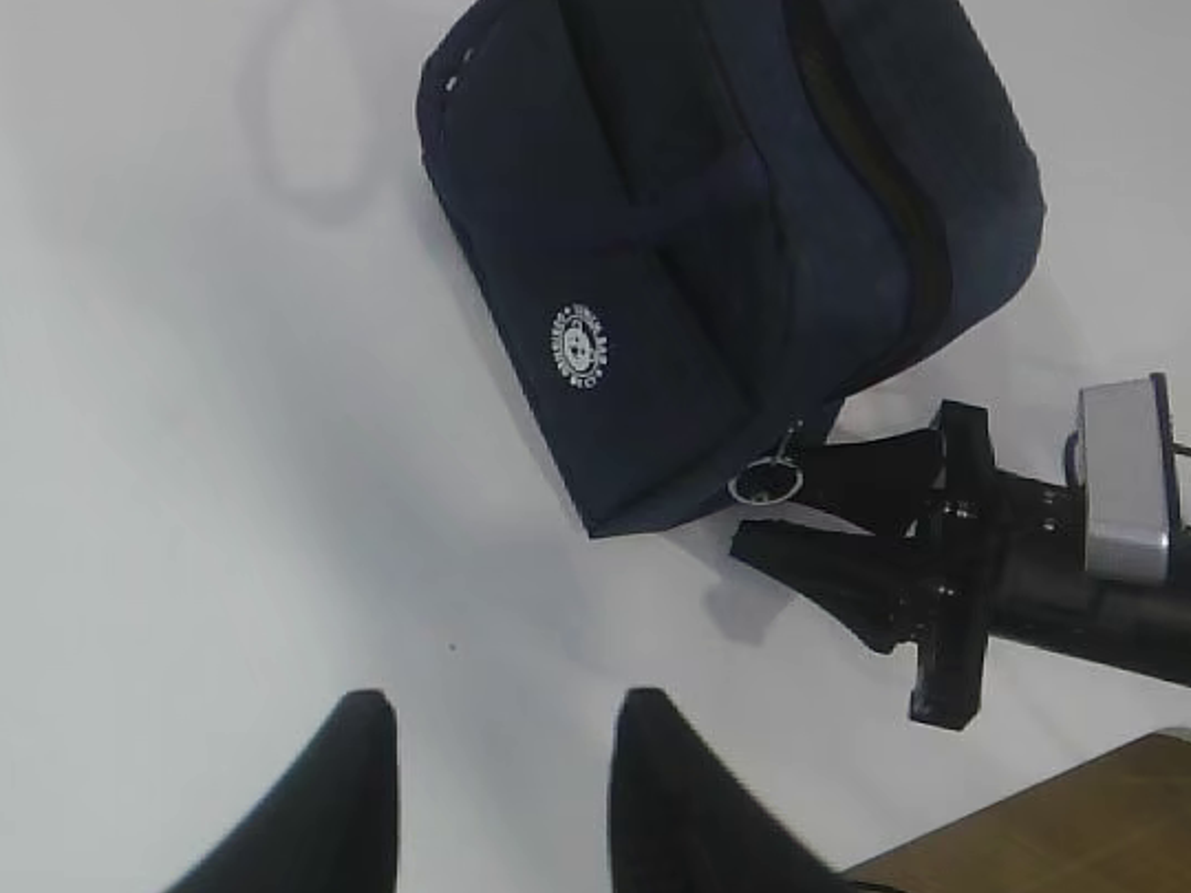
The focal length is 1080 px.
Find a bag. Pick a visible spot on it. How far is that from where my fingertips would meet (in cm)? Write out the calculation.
Where the fingertips would meet: pixel (511, 803), depth ≈ 12.0 cm
Bag: pixel (731, 203), depth ≈ 36.1 cm
Ahead = object depth − fingertip depth = 36.1 − 12.0 = 24.1 cm
Right of the fingertips ≈ 7.8 cm
Down from the fingertips ≈ -12.8 cm
Straight-line distance = √(ahead² + right² + down²) = √(24.1² + 7.8² + (-12.8)²) = 28.4 cm
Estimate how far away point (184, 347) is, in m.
0.47
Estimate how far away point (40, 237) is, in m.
0.47
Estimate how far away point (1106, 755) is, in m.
0.51
